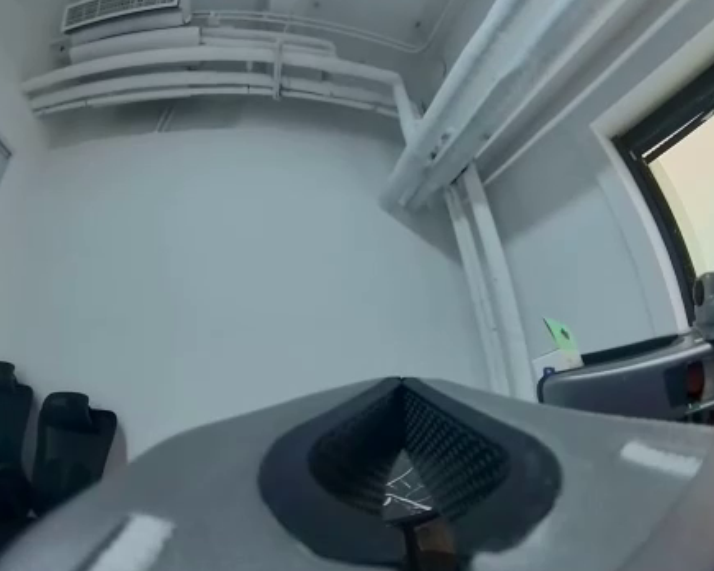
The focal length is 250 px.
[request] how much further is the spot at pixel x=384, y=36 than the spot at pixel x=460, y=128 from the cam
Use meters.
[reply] 0.269 metres farther.
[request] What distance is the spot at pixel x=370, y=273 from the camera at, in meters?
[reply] Estimated at 1.390 metres.
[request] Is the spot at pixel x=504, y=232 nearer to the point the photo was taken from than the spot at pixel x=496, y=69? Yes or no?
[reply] no
